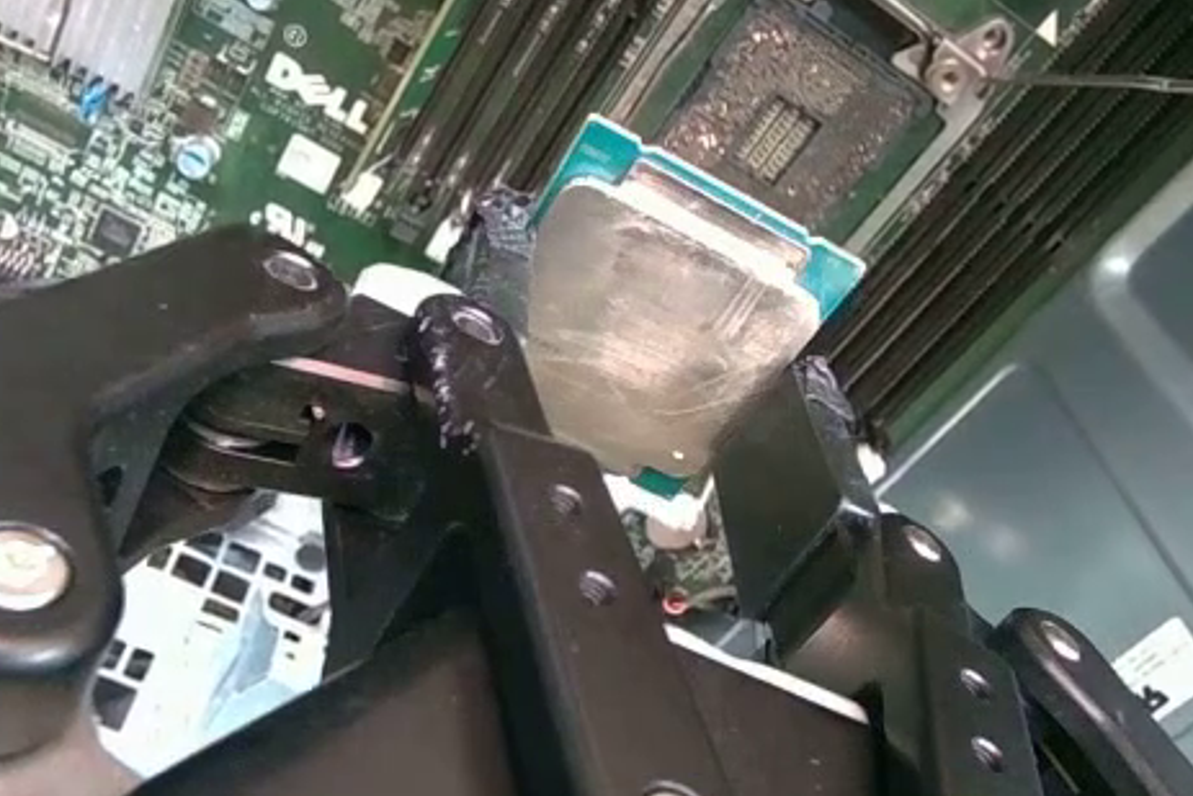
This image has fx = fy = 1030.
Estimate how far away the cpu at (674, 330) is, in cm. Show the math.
True size ≈ 3.9 cm
Opposite edges: (531, 251), (763, 380)
Apparent size = sqrt((763 - 531)^2 + (380 - 251)^2) = 265 px
Distance = focal length * true size / apparent size = 1030 * 3.9 / 265 = 15.2 cm
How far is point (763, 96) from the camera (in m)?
0.244
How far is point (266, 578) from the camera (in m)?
0.336
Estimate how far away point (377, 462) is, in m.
0.108
